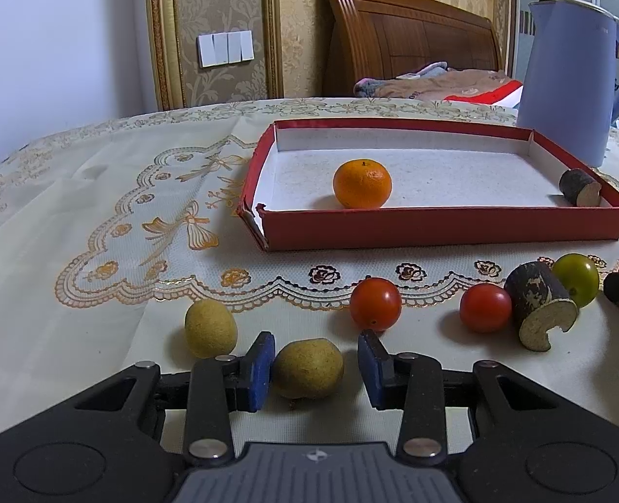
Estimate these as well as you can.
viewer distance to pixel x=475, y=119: 21.6in
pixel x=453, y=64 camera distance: 67.0in
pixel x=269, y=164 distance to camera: 13.2in
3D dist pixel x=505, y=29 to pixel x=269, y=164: 126.6in
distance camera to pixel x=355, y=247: 9.4in
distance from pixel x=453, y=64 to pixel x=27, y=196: 79.0in
